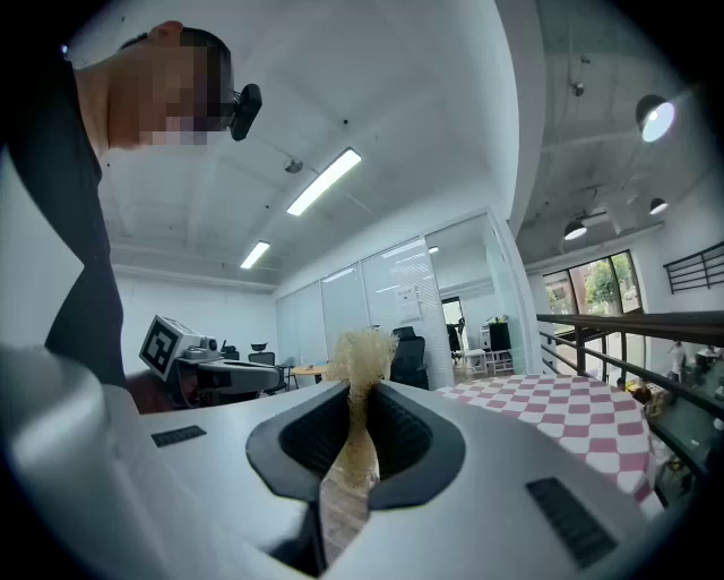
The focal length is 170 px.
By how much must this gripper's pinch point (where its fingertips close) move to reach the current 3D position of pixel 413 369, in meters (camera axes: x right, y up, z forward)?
(0.612, -0.871, 1.812)

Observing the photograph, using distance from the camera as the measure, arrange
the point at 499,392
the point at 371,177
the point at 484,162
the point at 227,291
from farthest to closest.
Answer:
the point at 227,291 > the point at 371,177 > the point at 484,162 > the point at 499,392

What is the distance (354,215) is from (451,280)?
3.175m

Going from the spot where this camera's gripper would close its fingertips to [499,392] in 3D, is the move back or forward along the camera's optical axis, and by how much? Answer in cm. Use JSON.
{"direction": "forward", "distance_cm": 54.0}

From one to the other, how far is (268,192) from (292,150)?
2.997 ft

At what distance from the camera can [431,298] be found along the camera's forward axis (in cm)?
209.6

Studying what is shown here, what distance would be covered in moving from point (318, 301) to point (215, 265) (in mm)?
2851

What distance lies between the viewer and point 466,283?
4.203m

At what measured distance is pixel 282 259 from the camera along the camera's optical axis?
4.400m

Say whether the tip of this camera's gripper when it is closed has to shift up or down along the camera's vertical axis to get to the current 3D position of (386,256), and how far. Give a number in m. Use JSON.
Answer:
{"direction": "up", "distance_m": 0.617}

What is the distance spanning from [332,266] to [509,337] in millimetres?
3334

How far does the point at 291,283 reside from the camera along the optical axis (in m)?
3.970

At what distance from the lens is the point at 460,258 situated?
4.296 meters

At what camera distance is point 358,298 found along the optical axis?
2.771 metres

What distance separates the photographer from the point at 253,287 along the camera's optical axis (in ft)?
12.651

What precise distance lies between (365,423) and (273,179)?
126.68 inches

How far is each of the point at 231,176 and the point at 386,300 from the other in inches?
122.83

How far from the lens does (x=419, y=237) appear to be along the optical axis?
7.392ft

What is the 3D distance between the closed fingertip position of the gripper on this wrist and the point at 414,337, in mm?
2075

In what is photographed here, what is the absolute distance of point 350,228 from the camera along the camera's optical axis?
3.023m

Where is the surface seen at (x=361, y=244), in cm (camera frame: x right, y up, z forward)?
(-3.7, 84.7, 283.1)

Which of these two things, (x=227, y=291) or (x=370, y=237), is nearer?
(x=370, y=237)

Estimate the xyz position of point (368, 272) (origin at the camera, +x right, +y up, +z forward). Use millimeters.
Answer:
(74, 341, 2699)

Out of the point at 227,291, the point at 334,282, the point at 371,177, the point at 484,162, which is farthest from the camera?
the point at 227,291

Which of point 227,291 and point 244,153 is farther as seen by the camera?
point 227,291

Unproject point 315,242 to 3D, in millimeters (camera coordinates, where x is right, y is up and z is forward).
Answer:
(-1072, 1120, 3585)
